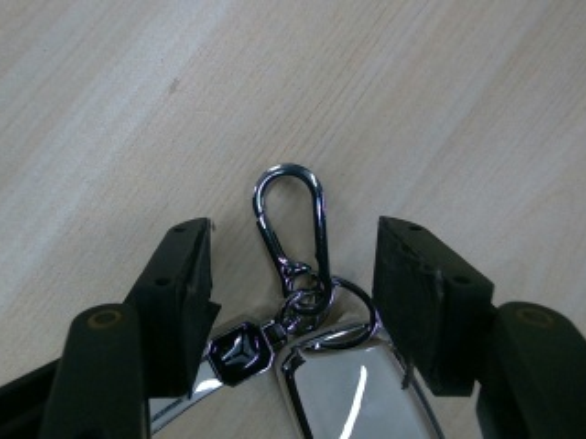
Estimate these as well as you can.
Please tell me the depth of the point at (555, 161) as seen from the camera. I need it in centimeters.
14.1 cm
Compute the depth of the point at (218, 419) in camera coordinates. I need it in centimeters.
12.1 cm
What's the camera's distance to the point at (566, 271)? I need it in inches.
5.7 in
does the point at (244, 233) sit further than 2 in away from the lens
yep
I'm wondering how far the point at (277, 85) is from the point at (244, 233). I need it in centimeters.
4.6 cm
